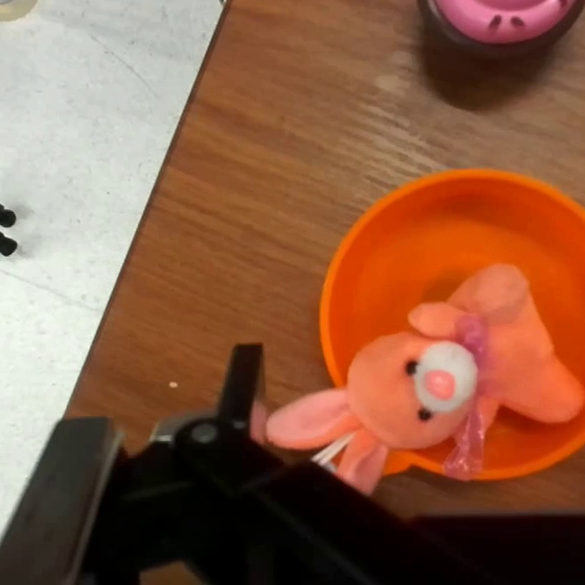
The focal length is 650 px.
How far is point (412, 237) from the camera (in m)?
0.213
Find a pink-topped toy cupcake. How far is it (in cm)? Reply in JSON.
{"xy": [503, 15], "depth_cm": 18.3}
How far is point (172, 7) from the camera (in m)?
1.051
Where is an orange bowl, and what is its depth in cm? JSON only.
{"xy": [467, 220], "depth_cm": 20.9}
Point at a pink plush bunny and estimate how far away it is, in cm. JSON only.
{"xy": [432, 376], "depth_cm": 16.9}
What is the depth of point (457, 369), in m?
0.170
